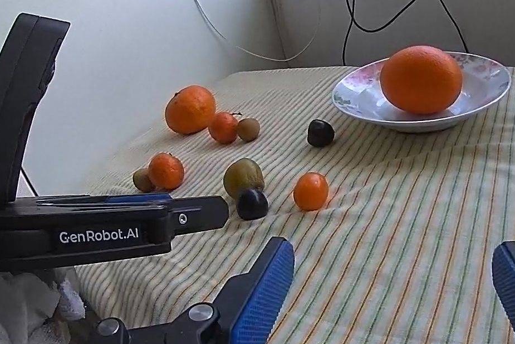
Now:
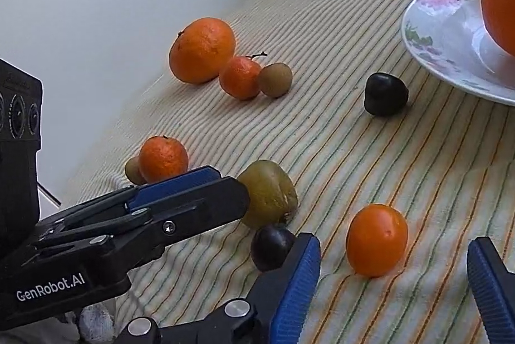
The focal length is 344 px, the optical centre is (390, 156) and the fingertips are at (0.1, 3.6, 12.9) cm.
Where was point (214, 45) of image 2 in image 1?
[202, 105]
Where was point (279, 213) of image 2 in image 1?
[255, 185]
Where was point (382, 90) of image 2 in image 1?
[318, 129]
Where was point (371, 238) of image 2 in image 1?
[307, 185]
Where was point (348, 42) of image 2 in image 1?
[298, 109]
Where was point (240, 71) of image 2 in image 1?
[224, 121]
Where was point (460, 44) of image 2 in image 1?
[369, 104]
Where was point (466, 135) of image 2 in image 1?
[368, 150]
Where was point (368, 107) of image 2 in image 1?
[309, 141]
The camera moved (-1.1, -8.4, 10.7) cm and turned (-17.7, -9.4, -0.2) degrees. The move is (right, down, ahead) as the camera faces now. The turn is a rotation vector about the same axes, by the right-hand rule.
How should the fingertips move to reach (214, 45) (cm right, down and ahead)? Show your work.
Same point in image 1: (202, 105)
Lens distortion: too large to triangulate
Depth ~ 28.3 cm
Right of the camera ~ -16.7 cm
Down from the camera ~ -10.5 cm
Offset = (right, down, depth) - fingertips = (-16.7, -10.5, 28.3) - (0.1, 3.6, 12.9) = (-16.8, -14.1, 15.4) cm
Between the fingers? no
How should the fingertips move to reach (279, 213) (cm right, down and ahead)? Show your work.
Same point in image 1: (255, 185)
Lens distortion: small
Corrected for the turn = (255, 185) rotated by (17.7, 9.4, 0.2) degrees = (315, 78)
Parallax in y = 78 - 213 = -135 px
Pixels from centre = 78 - 156 = -78 px
Depth = (focal length * move down - pixels from centre * move ahead) / parallax = (344 * (-8.4) - (-78) * 10.7) / (-135) = (-2889.6 - (-834.6)) / (-135) = -2055 / (-135) = 15.2 cm
Right of the camera ~ -5.2 cm
Down from the camera ~ 2.7 cm
Offset = (right, down, depth) - fingertips = (-5.2, 2.7, 15.2) - (0.1, 3.6, 12.9) = (-5.3, -0.9, 2.3) cm
Between the fingers? no
